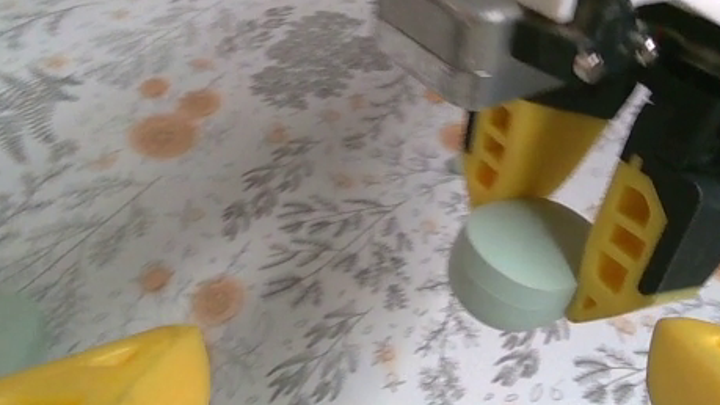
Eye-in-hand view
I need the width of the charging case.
40 millimetres

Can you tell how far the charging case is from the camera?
186 millimetres

